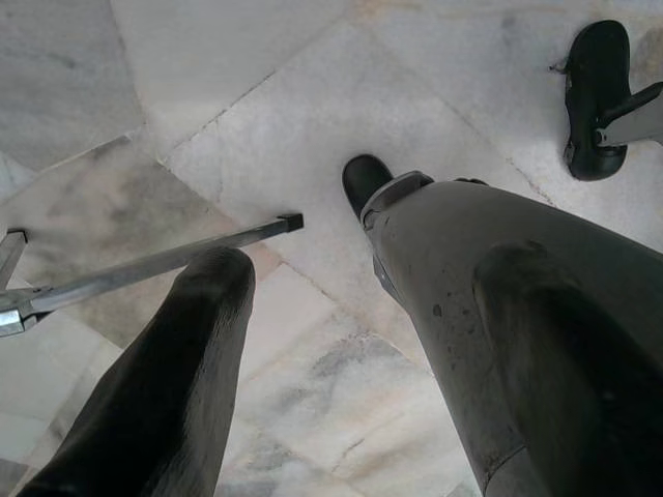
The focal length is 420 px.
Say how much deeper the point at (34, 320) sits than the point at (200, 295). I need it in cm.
25.2

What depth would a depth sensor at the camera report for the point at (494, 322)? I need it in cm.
8.9

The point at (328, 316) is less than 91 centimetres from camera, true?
Yes.

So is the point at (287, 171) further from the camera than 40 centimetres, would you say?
Yes.

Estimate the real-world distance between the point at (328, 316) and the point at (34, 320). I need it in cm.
38.5

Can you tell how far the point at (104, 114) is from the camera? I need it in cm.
54.2

